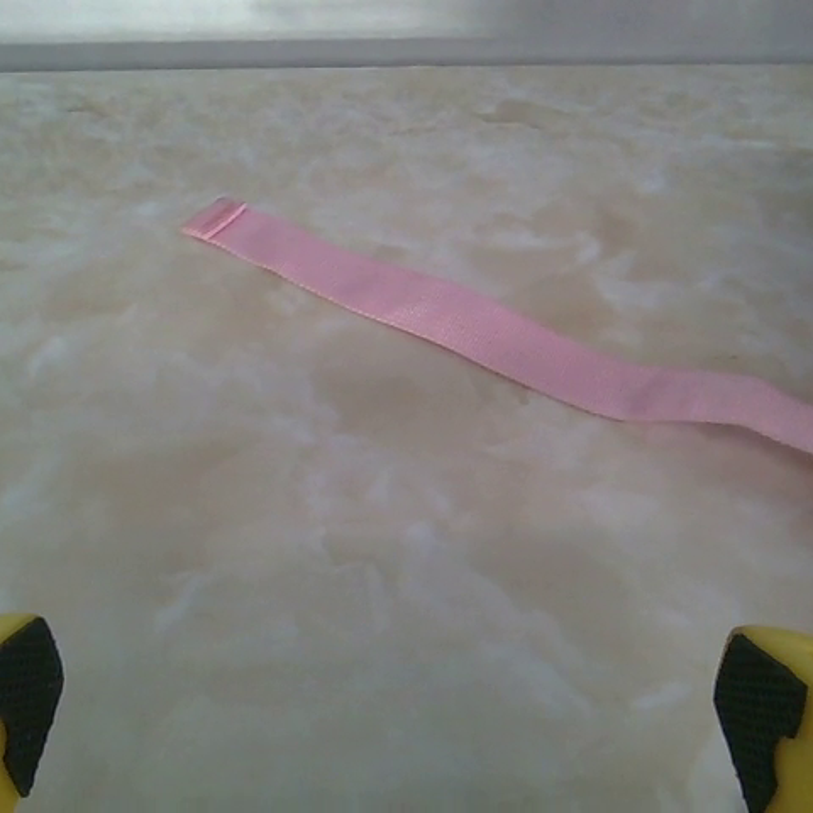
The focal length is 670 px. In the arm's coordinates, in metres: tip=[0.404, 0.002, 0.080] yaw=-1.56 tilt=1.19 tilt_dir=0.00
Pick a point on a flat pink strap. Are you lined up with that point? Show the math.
Flat pink strap: at (529, 348)
Where the gripper would land if lowered straight down: (375, 777)
Error right in the image: about 0.050 m
Error up in the image: about 0.130 m
Image right, in the arm's axes = (cos(yaw), sin(yaw)) = (cos(-1.56), sin(-1.56)) = (0.011, -1.000)
Image up, in the arm's axes = (-sin(yaw), cos(yaw)) = (1.000, 0.011)
Move = error right * image right + error up * image up = 0.050 * (0.011, -1.000) + 0.130 * (1.000, 0.011) = (0.131, -0.049) m
Target = tip + move = (0.404, 0.002) + (0.131, -0.049) = (0.535, -0.047) m
Distance to move = sqrt(0.131^2 + (-0.049)^2) = 0.140 m
Lined up (within 0.02 m)? 0.140 >= 0.02, so no
